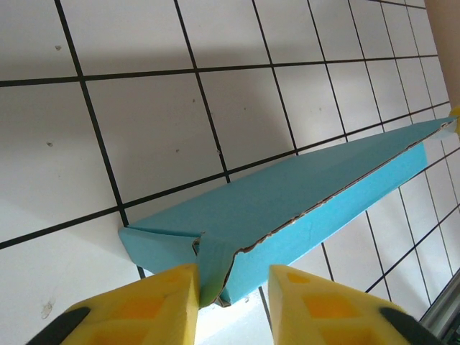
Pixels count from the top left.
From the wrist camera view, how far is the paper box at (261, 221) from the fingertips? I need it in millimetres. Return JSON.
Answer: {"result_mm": 28}
